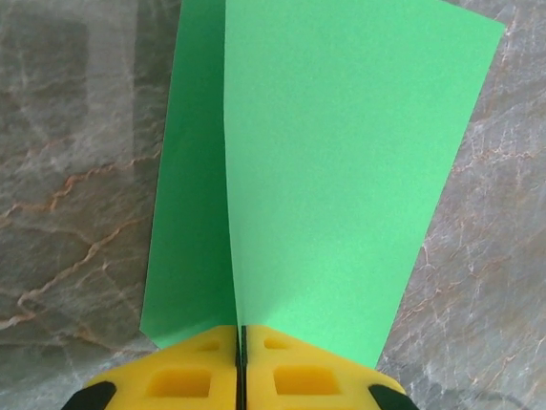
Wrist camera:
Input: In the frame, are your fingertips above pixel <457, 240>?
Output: no
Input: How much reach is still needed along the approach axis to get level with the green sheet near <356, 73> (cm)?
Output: approx. 4.1 cm
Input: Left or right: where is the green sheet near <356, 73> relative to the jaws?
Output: right
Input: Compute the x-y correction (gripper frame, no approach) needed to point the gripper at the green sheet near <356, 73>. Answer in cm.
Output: right: 3.2 cm and up: 5.9 cm
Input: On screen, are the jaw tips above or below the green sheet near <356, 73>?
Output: below
